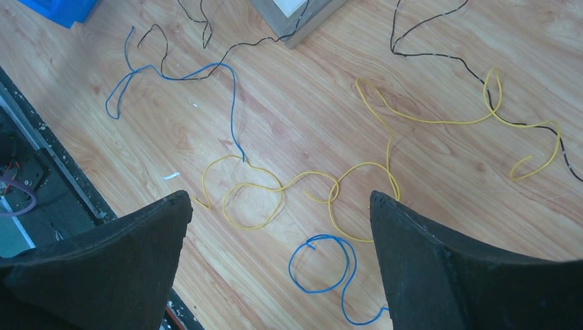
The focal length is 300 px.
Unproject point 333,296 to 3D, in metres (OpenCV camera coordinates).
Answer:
(0.050, 0.151, 0.333)

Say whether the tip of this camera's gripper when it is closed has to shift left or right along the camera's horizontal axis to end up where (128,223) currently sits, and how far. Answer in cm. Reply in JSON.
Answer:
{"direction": "left", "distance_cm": 4.8}

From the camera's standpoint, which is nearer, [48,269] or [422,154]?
[48,269]

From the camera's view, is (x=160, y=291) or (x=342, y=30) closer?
(x=160, y=291)

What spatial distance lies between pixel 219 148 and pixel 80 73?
0.308 meters

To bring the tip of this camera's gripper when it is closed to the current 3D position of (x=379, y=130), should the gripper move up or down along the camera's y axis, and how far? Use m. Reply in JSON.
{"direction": "up", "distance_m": 0.055}

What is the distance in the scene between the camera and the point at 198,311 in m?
0.390

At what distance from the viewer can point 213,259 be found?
0.386 meters

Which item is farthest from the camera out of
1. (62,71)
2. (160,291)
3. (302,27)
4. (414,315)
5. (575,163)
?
(62,71)

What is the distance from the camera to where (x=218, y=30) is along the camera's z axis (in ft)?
1.330

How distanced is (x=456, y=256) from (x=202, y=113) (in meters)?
0.384

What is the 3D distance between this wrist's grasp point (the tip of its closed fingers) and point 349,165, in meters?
0.202

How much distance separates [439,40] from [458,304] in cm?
32.0

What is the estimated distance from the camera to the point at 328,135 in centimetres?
34.6

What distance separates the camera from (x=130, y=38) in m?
0.459

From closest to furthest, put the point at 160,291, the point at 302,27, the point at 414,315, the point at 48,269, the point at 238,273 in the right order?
the point at 48,269 → the point at 414,315 → the point at 160,291 → the point at 302,27 → the point at 238,273

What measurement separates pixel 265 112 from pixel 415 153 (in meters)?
0.185

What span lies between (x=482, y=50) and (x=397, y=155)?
136mm

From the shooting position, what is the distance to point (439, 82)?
31.1 centimetres

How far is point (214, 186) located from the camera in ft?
1.288

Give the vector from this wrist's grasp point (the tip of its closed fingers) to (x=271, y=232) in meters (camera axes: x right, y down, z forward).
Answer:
(-0.015, 0.066, 0.213)

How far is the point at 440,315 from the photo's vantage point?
0.250ft

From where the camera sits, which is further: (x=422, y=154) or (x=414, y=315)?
(x=422, y=154)

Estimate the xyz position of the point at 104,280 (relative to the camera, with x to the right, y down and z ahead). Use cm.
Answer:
(-5.1, 3.3, 8.1)

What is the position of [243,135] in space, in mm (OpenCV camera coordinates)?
(-58, -37, 383)

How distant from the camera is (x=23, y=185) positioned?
50.0 centimetres

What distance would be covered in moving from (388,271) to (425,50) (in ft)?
0.923
